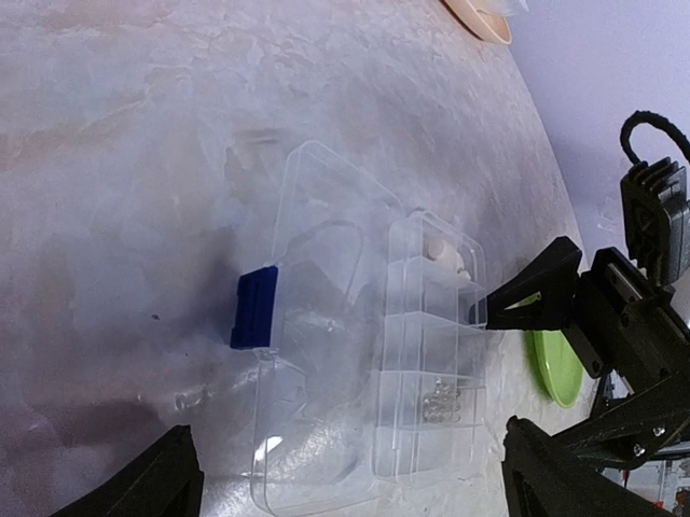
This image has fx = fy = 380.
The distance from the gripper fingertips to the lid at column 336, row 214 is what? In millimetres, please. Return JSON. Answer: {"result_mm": 100}
